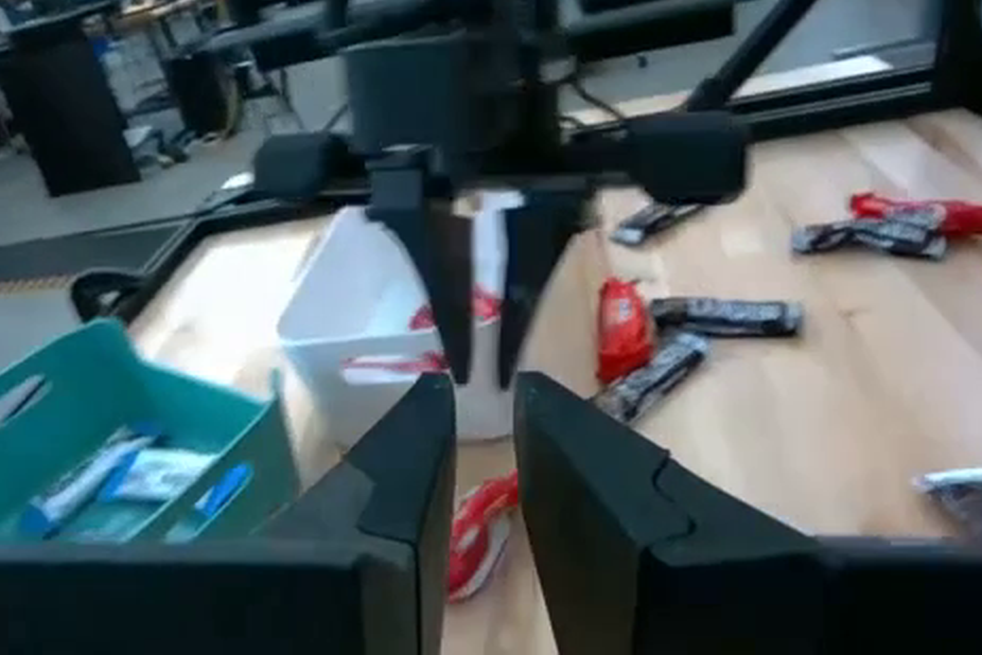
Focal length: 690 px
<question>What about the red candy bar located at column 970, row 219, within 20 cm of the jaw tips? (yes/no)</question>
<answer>no</answer>
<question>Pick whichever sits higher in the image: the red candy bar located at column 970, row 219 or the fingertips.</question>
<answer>the red candy bar located at column 970, row 219</answer>
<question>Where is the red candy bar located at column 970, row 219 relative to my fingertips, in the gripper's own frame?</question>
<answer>31.8 cm to the right, then 5.0 cm down, then 30.1 cm forward</answer>
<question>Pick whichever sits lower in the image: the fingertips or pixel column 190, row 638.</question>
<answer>pixel column 190, row 638</answer>
